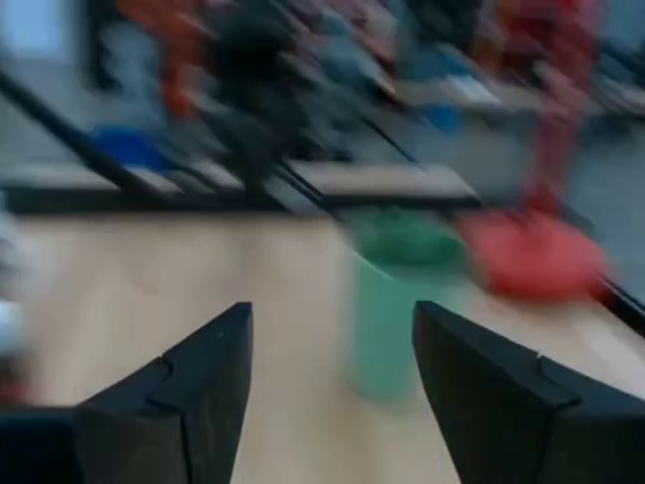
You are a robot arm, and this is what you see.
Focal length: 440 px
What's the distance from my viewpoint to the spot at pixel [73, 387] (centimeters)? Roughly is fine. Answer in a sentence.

Relative to the camera, the spot at pixel [73, 387] sits at a depth of 30 centimeters.

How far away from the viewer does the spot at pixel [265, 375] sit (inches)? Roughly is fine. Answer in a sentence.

The spot at pixel [265, 375] lies at roughly 13 inches from the camera.

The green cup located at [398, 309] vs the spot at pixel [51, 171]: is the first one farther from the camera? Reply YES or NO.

NO

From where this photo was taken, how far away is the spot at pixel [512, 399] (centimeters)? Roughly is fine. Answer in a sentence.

The distance from the camera to the spot at pixel [512, 399] is 7 centimeters.

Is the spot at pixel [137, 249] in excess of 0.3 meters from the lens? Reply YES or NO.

YES

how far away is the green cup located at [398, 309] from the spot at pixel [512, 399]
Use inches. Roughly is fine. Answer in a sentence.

In the real scene, the spot at pixel [512, 399] and the green cup located at [398, 309] are separated by 8 inches, point to point.

